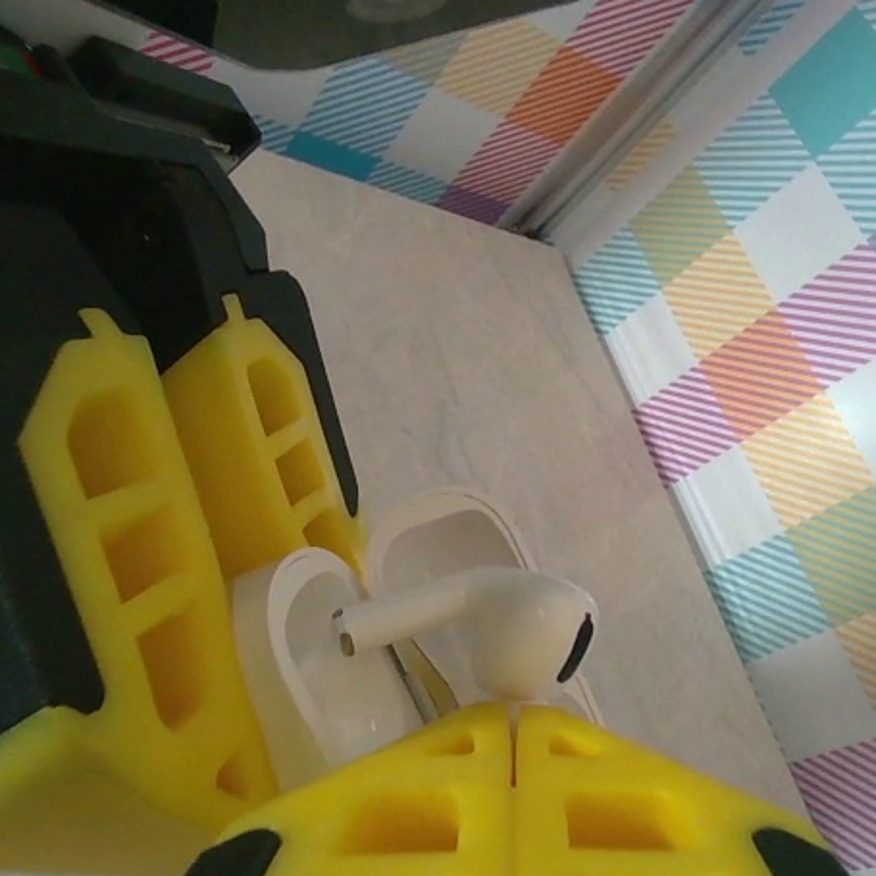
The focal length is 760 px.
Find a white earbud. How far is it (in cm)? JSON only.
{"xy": [534, 620], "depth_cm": 9.0}
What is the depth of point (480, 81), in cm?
67.6
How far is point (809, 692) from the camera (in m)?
0.626
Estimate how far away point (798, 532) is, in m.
0.638
